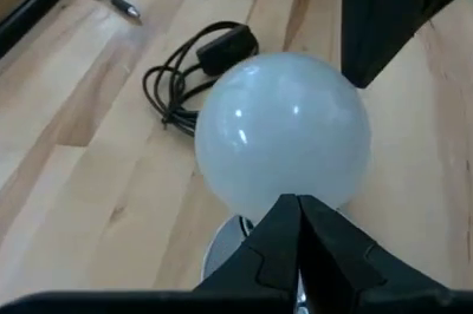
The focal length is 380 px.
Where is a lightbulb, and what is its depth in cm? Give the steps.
Position in the image: (282, 135)
Endpoints: (196, 150), (366, 119)
Size in pixels = sqrt((366 - 196)^2 + (150 - 119)^2) = 173 px
True size: about 6.0 cm
Distance = focal length * true size / size in pixels = 380 * 6.0 / 173 = 13.2 cm
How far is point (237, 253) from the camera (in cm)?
7.0
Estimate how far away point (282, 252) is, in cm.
7.0
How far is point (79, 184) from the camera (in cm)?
27.8
